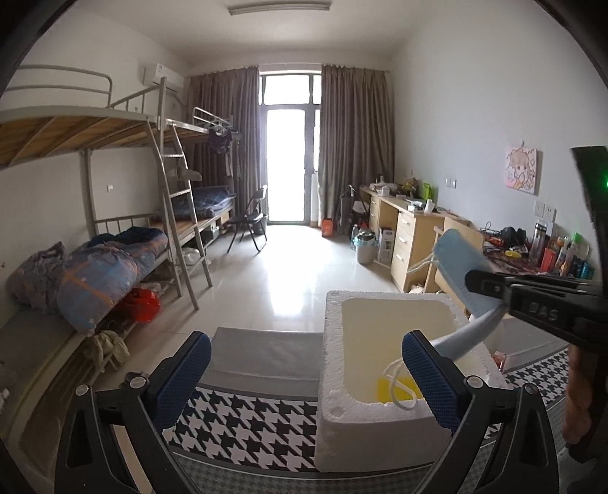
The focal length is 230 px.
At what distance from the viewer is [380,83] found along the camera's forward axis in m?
2.743

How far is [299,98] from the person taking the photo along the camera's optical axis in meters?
3.037

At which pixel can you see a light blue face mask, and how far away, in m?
[458,262], 0.178 m

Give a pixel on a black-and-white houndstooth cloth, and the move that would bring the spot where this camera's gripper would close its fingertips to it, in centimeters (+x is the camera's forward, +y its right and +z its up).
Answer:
[243,422], offset (13.4, -8.6, -18.5)

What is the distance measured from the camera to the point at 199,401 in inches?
11.25

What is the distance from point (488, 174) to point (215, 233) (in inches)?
122.02

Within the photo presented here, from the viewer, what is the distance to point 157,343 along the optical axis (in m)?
1.278

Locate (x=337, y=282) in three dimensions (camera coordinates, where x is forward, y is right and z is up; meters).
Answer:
(2.196, 0.296, -0.164)

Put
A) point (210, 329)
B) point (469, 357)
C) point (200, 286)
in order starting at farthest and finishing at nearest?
point (200, 286)
point (210, 329)
point (469, 357)

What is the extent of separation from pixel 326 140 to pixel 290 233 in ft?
5.054

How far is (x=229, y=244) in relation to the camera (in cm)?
297.2

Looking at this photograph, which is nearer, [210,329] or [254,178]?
[210,329]

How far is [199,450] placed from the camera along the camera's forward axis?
0.210 meters

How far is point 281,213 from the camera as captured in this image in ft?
12.473

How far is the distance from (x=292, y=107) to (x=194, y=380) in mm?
3938

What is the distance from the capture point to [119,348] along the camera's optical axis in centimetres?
104.0

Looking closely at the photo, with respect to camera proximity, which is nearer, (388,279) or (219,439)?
(219,439)

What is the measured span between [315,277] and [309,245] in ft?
2.857

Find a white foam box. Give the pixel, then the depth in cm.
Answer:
[380,422], 12.8 cm

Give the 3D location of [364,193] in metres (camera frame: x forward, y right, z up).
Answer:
(3.158, 0.836, 1.008)
